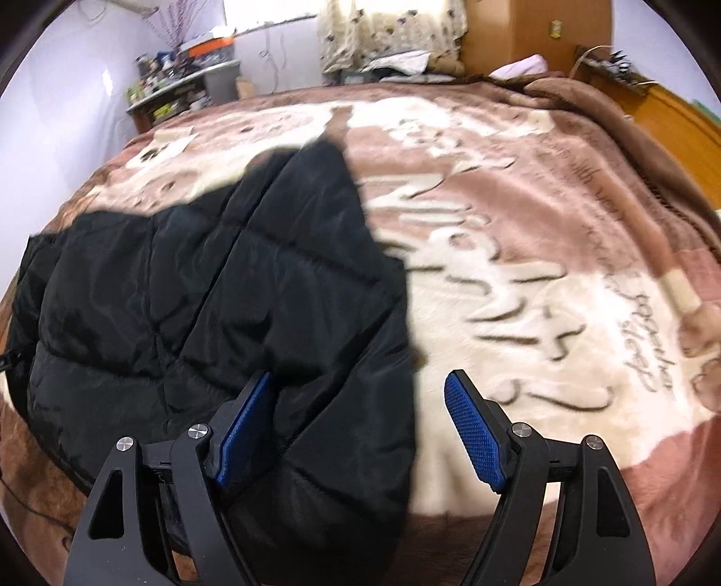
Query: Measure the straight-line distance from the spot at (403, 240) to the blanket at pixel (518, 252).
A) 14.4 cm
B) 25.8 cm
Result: A)
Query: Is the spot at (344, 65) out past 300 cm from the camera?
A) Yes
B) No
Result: B)
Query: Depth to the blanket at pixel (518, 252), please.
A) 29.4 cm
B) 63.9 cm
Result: A)
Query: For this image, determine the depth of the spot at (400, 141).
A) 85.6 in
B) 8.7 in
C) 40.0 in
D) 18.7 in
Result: D)
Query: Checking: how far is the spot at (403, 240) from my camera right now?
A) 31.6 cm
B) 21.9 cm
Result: A)
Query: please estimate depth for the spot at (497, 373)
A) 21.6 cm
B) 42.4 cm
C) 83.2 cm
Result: A)
